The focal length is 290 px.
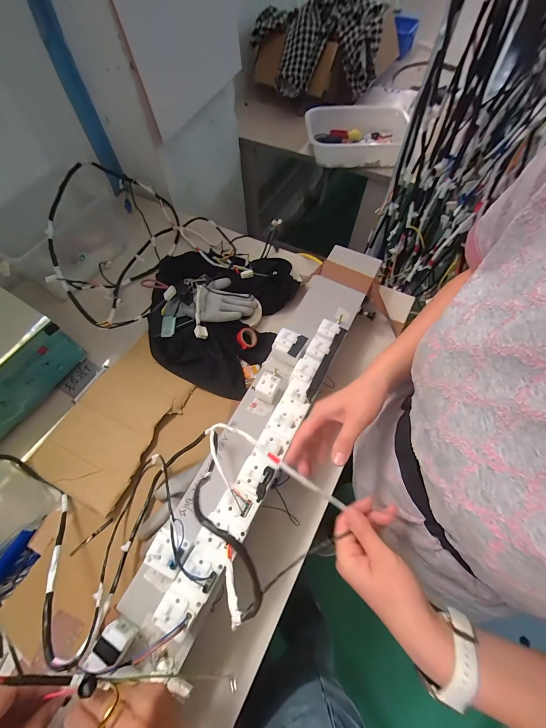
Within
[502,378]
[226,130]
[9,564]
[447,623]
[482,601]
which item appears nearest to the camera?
[502,378]

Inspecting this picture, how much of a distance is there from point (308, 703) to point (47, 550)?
0.474m

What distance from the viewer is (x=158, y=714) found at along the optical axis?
246 mm

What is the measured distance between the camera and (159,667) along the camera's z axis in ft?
1.054

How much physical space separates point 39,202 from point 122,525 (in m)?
0.811

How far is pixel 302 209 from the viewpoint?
238.2 cm

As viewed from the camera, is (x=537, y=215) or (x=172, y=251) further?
(x=172, y=251)

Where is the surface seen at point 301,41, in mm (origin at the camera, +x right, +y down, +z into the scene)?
(94, -1120, 1088)

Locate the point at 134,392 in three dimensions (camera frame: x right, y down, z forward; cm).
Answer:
(-27.1, 5.9, 54.5)

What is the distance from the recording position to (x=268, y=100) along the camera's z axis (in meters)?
1.236

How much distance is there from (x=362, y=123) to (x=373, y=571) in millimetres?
1320

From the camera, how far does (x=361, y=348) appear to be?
65.5 cm

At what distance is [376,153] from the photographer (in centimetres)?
95.2

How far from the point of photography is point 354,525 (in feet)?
1.003

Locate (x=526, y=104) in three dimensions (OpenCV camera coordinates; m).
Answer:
(0.421, -0.429, 0.528)

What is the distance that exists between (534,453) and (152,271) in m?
0.796

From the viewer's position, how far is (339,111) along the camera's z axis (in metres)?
1.044

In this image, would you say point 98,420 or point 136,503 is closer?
point 136,503

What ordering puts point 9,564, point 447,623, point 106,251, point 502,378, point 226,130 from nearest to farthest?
point 502,378, point 447,623, point 9,564, point 106,251, point 226,130

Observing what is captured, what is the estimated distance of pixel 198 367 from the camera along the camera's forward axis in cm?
57.8

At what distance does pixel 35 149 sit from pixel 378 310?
86.4 centimetres

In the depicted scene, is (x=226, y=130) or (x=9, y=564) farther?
(x=226, y=130)

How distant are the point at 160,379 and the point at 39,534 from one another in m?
0.324
